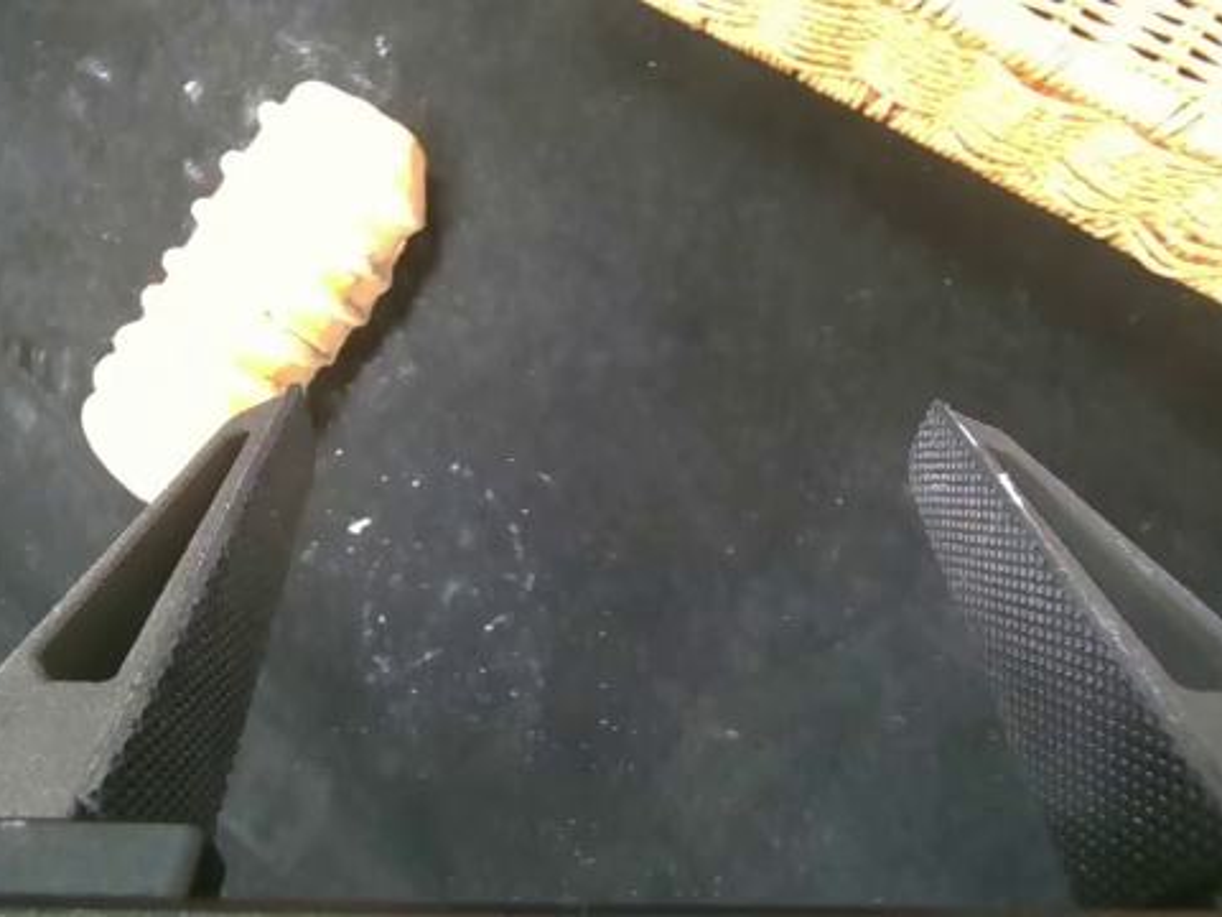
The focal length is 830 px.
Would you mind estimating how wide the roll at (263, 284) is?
approx. 0.067 metres
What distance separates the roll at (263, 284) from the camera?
approx. 0.263 metres
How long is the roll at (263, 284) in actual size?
approx. 0.151 metres
